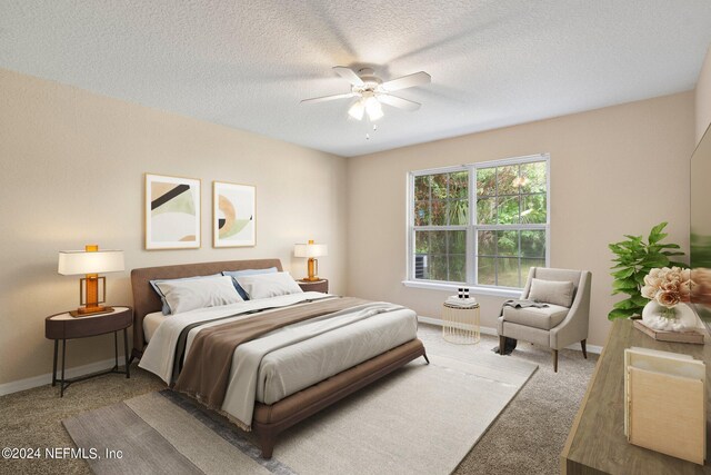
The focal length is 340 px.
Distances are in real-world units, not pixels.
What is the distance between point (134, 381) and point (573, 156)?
17.1 ft

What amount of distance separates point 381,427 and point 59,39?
3.61m

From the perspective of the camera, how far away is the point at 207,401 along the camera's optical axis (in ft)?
8.12

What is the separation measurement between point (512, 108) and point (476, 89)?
2.48 feet

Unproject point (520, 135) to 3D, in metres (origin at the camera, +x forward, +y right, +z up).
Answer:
(4.41, 2.11, 1.31)

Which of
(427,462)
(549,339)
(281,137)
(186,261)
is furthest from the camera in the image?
(281,137)

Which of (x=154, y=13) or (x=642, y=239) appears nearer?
(x=154, y=13)

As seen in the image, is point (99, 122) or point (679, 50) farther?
point (99, 122)

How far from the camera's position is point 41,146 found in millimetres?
3125

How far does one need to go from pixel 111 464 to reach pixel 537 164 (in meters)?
4.99

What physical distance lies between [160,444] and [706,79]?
15.9 ft

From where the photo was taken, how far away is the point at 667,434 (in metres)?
0.88

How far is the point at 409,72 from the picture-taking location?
118 inches

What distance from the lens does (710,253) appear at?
50.6 inches

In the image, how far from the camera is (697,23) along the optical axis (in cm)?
228

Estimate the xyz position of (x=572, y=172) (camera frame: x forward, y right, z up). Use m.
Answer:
(4.04, 2.55, 0.76)

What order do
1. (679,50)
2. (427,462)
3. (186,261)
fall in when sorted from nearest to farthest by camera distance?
(427,462) < (679,50) < (186,261)

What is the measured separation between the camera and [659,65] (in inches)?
112

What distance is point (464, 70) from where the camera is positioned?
9.72 feet

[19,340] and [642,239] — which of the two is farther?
[642,239]

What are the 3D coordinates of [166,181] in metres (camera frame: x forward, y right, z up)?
(3.96, -2.18, 0.64)

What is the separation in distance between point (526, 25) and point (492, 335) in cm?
365

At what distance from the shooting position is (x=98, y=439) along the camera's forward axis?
228 cm
